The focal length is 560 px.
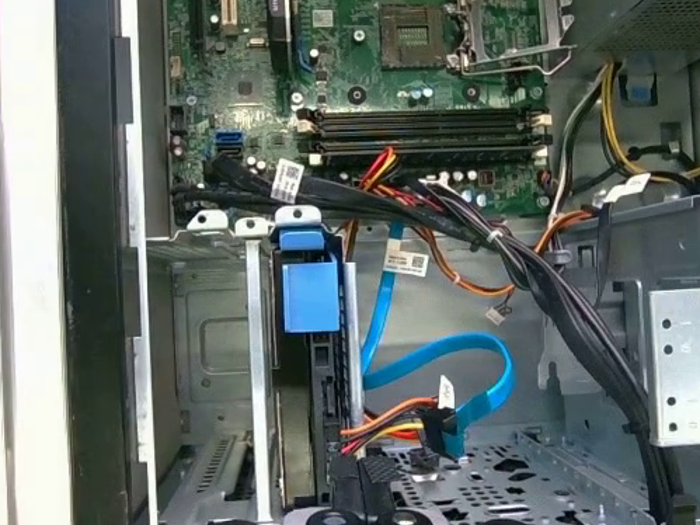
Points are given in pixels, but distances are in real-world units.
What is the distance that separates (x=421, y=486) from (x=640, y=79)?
1.009 feet

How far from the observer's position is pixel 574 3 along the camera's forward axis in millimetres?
344

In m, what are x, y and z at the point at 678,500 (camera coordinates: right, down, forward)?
(0.127, 0.092, 0.219)

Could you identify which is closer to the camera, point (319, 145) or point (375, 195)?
point (375, 195)

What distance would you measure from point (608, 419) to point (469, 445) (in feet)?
0.29

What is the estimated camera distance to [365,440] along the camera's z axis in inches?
8.34

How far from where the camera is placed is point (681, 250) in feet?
0.83

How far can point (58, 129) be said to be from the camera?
0.626ft

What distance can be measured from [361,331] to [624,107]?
23.7 cm

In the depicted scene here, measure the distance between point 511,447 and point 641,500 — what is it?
0.10 meters

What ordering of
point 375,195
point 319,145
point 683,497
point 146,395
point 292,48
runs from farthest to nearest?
point 319,145 > point 292,48 > point 375,195 > point 683,497 > point 146,395

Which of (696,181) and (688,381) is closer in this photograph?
(688,381)

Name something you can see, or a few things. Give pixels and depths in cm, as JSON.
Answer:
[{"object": "green motherboard", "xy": [369, 52], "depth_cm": 36.2}, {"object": "disk", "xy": [306, 303], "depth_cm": 21.1}]

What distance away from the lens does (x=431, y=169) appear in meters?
0.36

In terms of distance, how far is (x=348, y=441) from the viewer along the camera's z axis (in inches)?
8.25

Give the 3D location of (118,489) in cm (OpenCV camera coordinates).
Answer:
(-7.9, 7.8, 18.5)

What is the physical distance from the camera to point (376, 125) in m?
0.35

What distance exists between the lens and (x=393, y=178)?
33.3 cm
